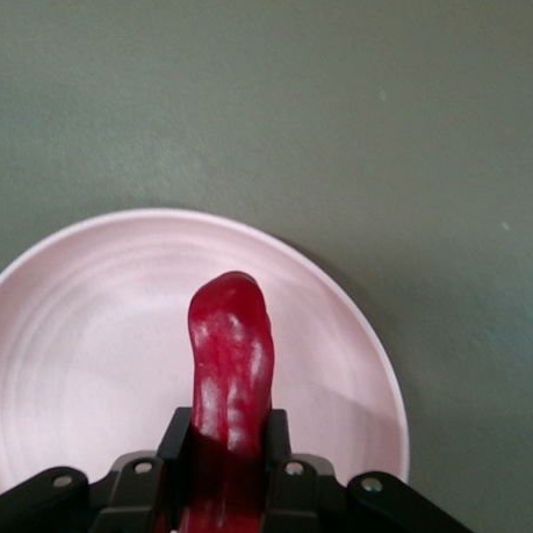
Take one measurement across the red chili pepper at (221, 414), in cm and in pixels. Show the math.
Actual size ≈ 2.2 cm
Endpoints: (192, 413), (267, 416)
Size in pixels = √((267 - 192)² + (416 - 413)²) = 75 px
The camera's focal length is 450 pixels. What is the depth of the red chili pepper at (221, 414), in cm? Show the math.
Depth = focal length · actual size / size in pixels = 450 · 2.2 / 75 = 13.2 cm
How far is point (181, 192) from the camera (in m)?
0.199
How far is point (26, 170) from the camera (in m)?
0.204
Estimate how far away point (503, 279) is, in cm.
19.1
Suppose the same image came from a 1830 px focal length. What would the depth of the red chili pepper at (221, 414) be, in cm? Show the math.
Depth = focal length · actual size / size in pixels = 1830 · 2.2 / 75 = 53.7 cm
